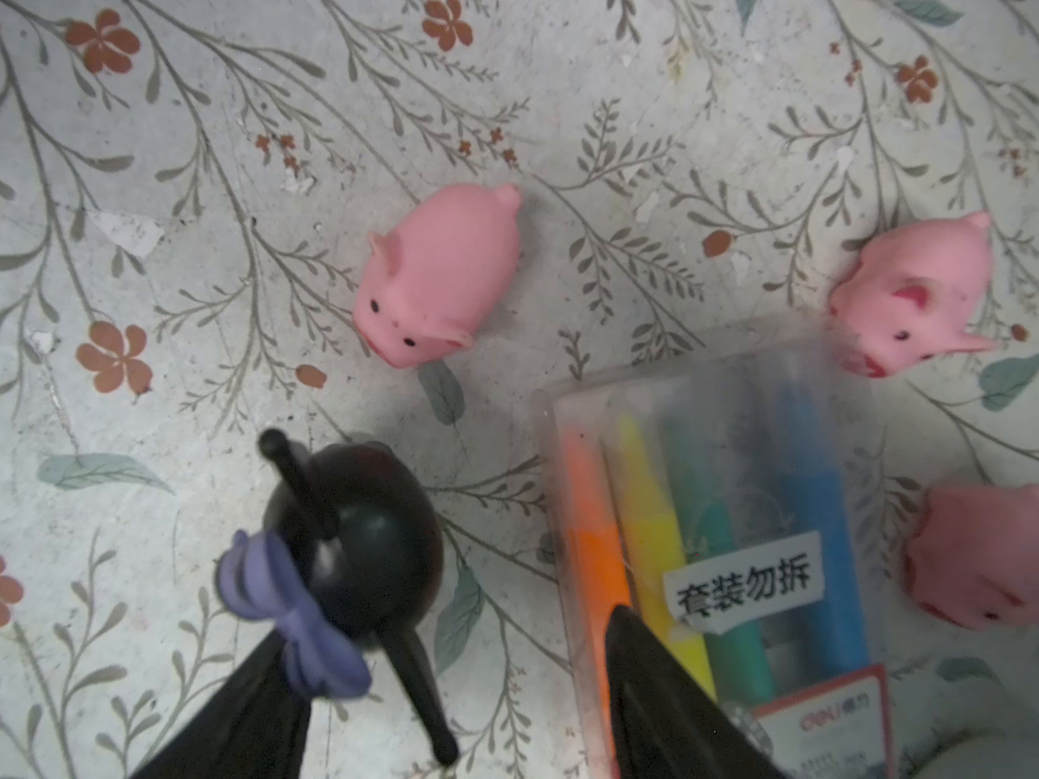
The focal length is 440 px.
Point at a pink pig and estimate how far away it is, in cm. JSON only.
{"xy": [440, 269], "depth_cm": 10.0}
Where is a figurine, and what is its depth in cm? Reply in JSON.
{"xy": [960, 569], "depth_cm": 13.9}
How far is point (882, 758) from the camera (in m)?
0.136
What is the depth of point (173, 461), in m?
0.116
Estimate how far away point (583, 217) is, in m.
0.132
